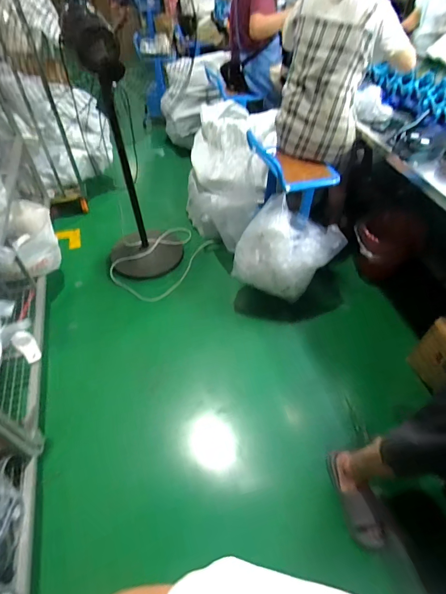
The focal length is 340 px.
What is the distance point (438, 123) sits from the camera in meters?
1.653

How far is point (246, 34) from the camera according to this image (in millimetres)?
2155

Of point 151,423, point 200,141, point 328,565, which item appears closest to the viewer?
point 328,565

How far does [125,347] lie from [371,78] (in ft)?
6.878

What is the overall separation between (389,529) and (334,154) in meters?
1.501

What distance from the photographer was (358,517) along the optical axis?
110.4 centimetres

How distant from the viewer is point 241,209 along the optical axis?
1.801 meters

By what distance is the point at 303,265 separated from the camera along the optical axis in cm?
149.3

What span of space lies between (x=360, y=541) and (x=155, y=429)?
2.731 ft

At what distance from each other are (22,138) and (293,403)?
78.29 inches

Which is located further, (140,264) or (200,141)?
(200,141)

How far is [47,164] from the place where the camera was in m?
2.013

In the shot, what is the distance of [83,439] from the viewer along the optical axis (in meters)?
1.274

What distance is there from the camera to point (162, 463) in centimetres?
135.2

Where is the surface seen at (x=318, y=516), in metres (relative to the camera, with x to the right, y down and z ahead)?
(0.344, 0.787, 1.203)

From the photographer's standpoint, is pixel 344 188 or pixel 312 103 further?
pixel 344 188

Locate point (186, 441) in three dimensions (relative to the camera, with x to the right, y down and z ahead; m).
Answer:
(-0.156, 0.611, 1.424)

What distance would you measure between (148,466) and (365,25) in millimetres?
1990

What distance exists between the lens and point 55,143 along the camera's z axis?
1.991 m

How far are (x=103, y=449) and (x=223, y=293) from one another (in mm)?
910

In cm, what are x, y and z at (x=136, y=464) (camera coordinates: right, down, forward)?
(-34.0, 66.0, 132.0)

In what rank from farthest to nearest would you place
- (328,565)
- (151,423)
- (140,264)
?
1. (140,264)
2. (151,423)
3. (328,565)

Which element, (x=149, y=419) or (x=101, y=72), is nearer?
(x=101, y=72)
